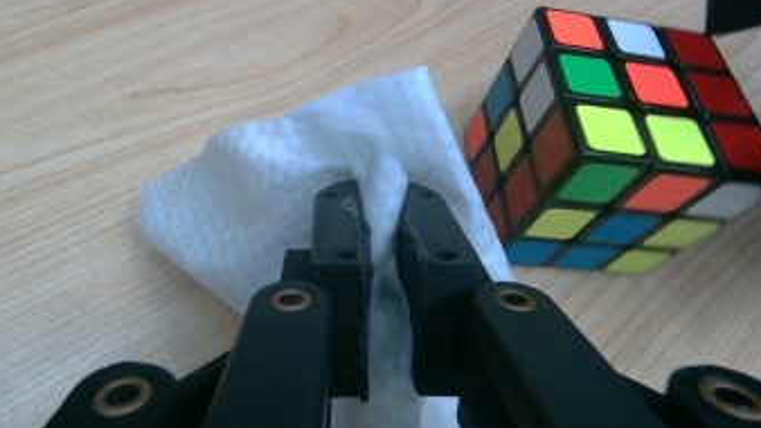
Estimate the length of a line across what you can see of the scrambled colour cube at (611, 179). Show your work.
Physical size: about 7.5 cm
Opposite edges: (597, 269), (638, 23)
Apparent size = sqrt((638 - 597)^2 + (269 - 23)^2) = 249 px
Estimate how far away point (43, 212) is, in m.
0.15
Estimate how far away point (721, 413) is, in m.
0.05
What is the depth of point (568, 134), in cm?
11.7
